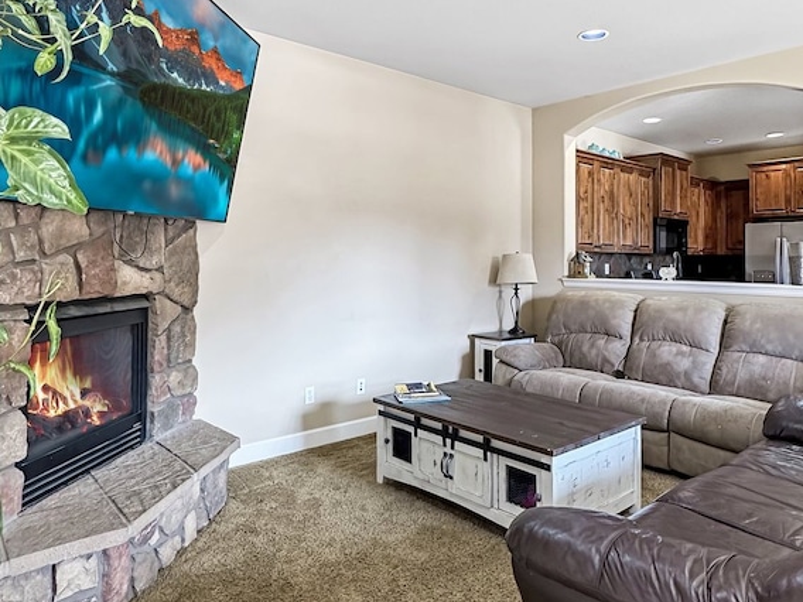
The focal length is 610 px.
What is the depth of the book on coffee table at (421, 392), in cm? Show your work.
Opposite edges: (395, 397), (448, 396)
Physical span: about 28.1 cm
Span in the image = sqrt((448 - 395)^2 + (397 - 396)^2) = 53 px
Depth = focal length * physical span / span in the image = 610 * 28.1 / 53 = 323.4 cm
